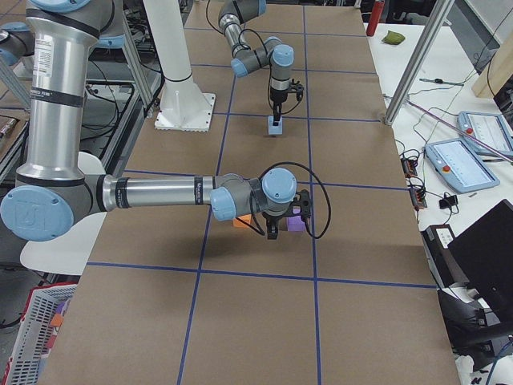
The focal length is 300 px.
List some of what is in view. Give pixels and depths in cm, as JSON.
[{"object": "long grabber stick", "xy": [417, 107], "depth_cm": 165.5}, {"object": "red cylinder bottle", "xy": [377, 12], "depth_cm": 197.0}, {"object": "white plastic basket", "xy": [30, 349], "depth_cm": 149.7}, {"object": "grey aluminium post", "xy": [421, 56], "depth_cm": 113.7}, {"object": "green bean bag", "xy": [392, 37], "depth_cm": 203.8}, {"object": "black laptop", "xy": [482, 253], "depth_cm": 87.7}]
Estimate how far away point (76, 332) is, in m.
0.911
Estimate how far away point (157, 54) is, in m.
1.187
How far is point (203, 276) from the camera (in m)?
1.009
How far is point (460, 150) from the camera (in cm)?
145.6
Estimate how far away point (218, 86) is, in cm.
161.1
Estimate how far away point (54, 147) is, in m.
0.562
